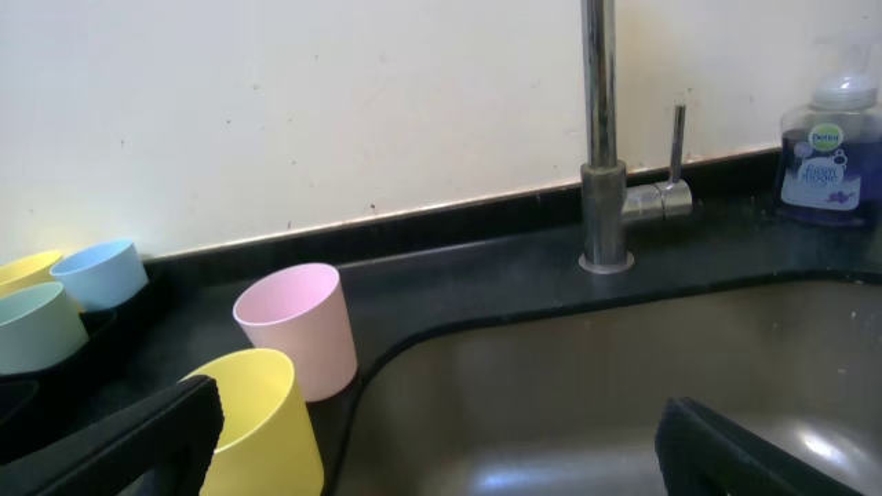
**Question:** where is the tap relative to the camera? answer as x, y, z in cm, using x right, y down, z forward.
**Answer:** (13.3, -8.2, 36.9)

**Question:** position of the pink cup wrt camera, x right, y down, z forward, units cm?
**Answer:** (-9.4, 4.9, 29.5)

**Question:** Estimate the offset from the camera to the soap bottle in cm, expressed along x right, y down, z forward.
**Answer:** (33.2, -9.1, 38.0)

